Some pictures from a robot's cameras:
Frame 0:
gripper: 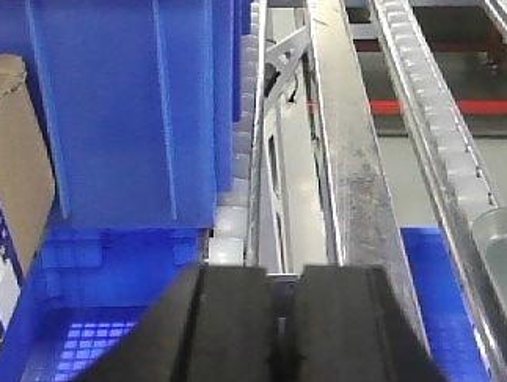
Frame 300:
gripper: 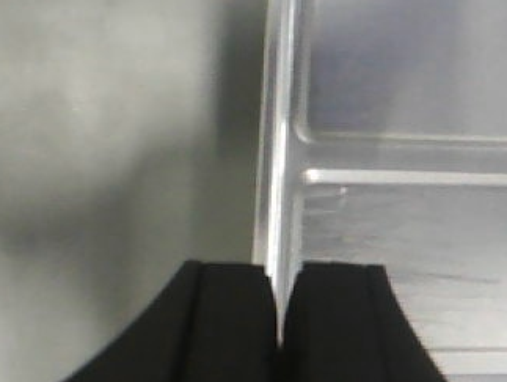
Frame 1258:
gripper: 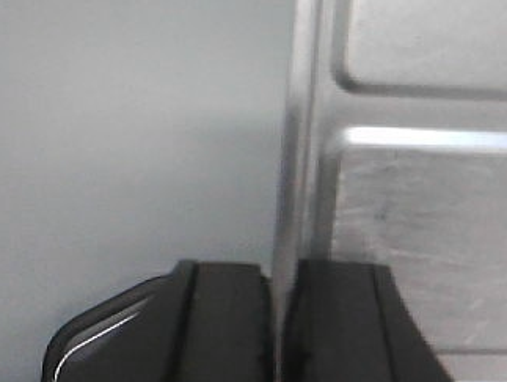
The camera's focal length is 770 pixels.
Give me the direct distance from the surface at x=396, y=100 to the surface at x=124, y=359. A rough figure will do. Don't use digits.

seven centimetres

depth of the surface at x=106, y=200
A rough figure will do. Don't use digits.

ninety-nine centimetres

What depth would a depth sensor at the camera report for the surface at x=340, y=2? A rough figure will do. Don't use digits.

twelve centimetres

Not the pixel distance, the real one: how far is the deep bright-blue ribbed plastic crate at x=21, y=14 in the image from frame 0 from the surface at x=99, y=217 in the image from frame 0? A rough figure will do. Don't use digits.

thirteen centimetres

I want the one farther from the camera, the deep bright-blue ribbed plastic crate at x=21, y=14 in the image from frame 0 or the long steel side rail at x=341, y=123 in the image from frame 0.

the long steel side rail

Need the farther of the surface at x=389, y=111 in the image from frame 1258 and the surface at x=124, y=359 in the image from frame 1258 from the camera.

the surface at x=389, y=111 in the image from frame 1258

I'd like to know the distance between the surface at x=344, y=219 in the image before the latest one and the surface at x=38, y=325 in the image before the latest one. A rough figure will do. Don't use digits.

seven centimetres

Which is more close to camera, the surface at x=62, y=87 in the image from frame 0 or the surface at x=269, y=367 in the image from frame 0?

the surface at x=269, y=367 in the image from frame 0

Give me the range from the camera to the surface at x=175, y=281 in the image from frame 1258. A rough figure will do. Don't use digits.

eleven centimetres

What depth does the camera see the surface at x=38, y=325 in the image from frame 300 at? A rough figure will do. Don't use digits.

seventeen centimetres

